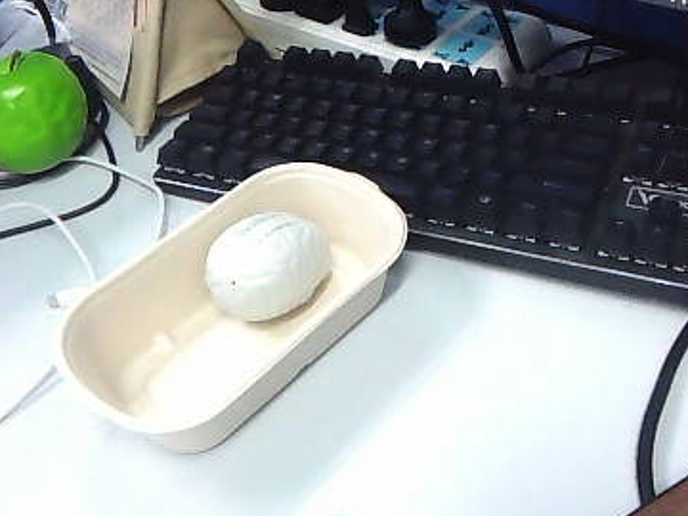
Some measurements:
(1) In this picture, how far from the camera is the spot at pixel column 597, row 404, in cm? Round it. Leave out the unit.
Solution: 43
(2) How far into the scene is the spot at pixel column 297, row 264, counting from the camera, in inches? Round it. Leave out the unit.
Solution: 18
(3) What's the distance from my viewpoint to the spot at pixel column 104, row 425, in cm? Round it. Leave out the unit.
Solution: 46
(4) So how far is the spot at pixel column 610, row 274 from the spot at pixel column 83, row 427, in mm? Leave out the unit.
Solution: 285
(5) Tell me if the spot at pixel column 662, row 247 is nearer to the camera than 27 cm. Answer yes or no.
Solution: no
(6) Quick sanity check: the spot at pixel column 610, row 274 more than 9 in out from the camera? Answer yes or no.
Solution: yes
